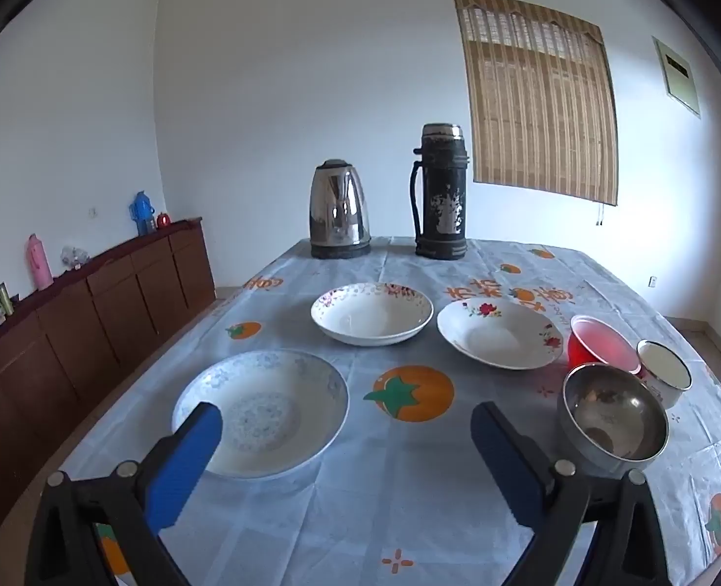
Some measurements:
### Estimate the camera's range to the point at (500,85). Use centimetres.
148.0 cm.

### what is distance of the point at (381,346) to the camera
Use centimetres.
38.8 cm.

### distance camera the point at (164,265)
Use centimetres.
190.0 cm.

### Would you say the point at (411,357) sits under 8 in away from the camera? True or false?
False.

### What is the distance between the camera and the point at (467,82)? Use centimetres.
151.4 cm.

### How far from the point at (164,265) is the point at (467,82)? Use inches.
98.1 in.

